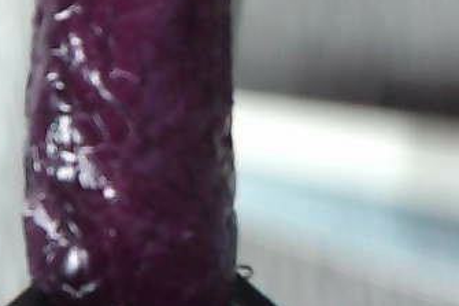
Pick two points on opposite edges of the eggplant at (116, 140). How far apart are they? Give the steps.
True span ≈ 3.4 cm
Edges: (28, 139), (232, 143)
Apparent span = √((232 − 28)² + (143 − 139)²) = 204 px
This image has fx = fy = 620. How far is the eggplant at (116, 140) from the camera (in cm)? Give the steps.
Distance from the camera = focal length × true span ÷ apparent span = 620 × 3.4 ÷ 204 = 10.3 cm
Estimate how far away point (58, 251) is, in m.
0.103
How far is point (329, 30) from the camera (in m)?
0.259
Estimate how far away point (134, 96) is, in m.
0.095
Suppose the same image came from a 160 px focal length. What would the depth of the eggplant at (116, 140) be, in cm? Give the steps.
Distance from the camera = focal length × true span ÷ apparent span = 160 × 3.4 ÷ 204 = 2.7 cm
